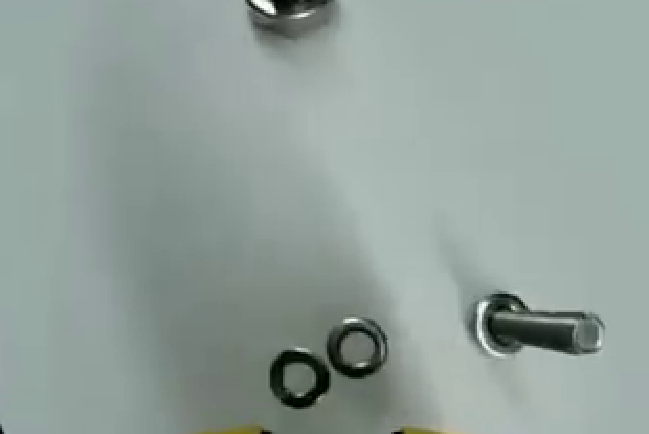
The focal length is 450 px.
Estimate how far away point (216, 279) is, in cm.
14.1
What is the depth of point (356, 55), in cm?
15.1
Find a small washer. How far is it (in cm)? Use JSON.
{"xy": [356, 370], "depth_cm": 13.5}
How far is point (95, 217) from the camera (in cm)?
14.7
